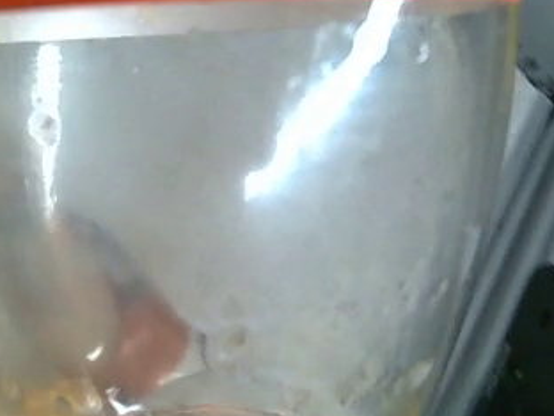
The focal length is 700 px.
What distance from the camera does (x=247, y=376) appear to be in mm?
63

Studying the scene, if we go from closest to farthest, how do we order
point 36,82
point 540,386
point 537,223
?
point 36,82, point 540,386, point 537,223

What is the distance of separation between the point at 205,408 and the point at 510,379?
409 mm

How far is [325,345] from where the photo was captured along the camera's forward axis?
0.07 m

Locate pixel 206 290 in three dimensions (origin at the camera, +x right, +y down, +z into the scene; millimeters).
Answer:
(-6, 7, 60)

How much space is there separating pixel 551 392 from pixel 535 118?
251 millimetres

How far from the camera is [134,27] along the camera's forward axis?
5.1cm

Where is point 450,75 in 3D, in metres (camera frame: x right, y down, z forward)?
(0.015, -0.011, 0.063)

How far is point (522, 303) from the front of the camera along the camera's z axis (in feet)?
1.56

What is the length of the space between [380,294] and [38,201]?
1.26 inches

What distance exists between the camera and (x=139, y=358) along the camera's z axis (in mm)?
61

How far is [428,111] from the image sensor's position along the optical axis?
6.2cm

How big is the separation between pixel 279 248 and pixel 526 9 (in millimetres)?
620

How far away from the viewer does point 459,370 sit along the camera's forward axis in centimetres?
43.9

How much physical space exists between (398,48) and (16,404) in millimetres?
47

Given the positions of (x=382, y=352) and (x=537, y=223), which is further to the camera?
(x=537, y=223)

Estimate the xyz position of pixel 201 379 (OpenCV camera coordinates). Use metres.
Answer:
(-0.007, 0.015, 0.062)

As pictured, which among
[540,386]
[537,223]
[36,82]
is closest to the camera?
[36,82]

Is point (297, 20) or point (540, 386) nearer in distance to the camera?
point (297, 20)

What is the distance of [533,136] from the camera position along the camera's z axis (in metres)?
0.57

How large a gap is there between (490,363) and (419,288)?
406 millimetres

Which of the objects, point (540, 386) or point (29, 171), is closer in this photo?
point (29, 171)

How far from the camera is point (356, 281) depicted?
6.4cm
